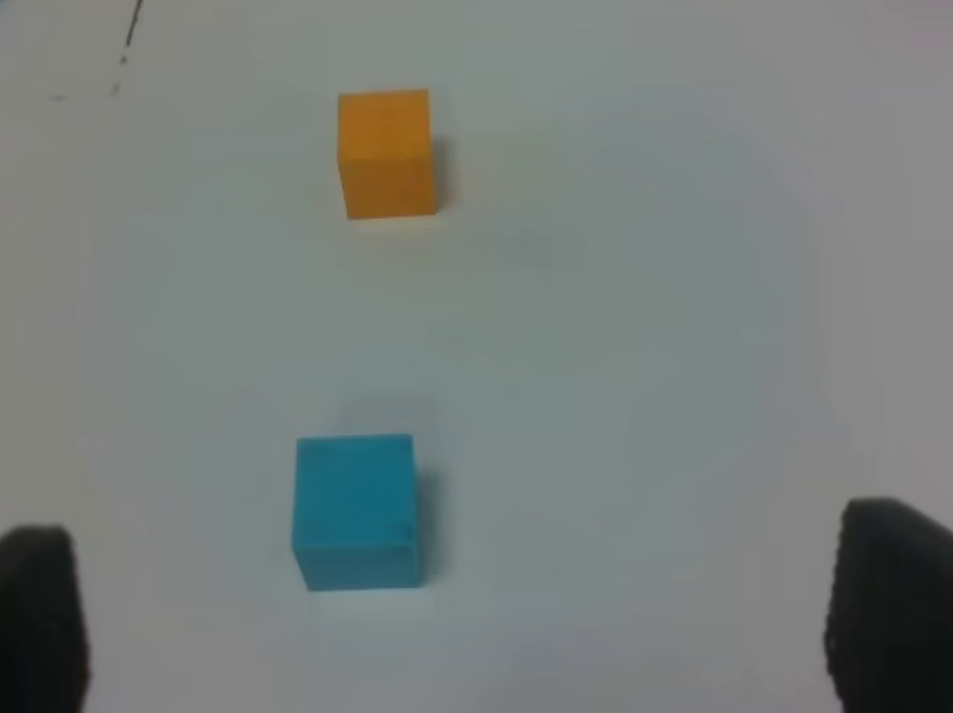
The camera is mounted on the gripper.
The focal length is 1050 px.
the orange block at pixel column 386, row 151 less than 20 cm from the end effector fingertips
no
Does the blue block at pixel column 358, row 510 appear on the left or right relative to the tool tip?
left
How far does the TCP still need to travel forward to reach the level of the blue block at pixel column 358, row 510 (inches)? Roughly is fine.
7 in
